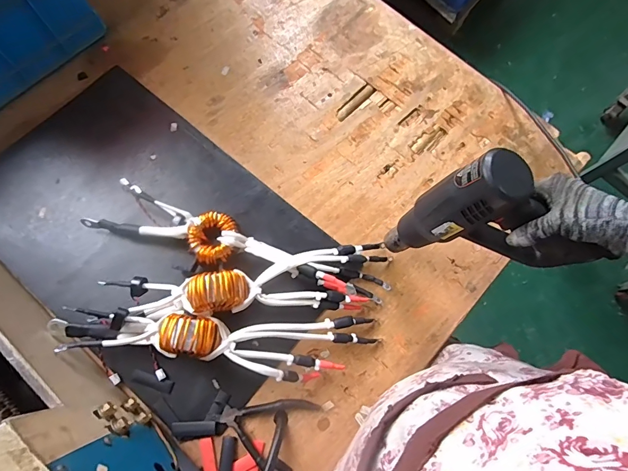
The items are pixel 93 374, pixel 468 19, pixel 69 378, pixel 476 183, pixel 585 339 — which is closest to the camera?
pixel 476 183

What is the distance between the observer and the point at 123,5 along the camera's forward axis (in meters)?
0.75

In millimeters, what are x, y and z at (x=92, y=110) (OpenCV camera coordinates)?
(-391, -222, 673)

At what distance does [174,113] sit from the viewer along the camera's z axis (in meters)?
0.68

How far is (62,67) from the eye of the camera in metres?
0.70

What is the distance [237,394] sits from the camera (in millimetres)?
550

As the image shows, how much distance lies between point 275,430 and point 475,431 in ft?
1.19

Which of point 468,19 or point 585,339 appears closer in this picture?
point 585,339

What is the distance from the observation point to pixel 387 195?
653mm

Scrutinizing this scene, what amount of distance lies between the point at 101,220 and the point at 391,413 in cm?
50.1

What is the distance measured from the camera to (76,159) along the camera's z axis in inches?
25.40

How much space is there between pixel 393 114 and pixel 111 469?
2.142 ft

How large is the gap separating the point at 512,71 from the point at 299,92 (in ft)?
4.44

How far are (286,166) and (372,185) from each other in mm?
152

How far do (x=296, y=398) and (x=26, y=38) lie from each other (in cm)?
71.5

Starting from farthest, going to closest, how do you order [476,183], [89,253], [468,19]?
[468,19]
[89,253]
[476,183]

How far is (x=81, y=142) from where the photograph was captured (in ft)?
2.14

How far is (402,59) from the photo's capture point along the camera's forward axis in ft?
2.41

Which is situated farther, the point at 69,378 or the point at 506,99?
the point at 506,99

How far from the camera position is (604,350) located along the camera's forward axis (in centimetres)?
126.7

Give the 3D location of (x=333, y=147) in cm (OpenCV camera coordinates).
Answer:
(3.5, -15.5, 67.3)

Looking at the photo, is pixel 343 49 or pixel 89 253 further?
pixel 343 49

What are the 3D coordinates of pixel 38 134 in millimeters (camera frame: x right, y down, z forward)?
(-479, -176, 662)
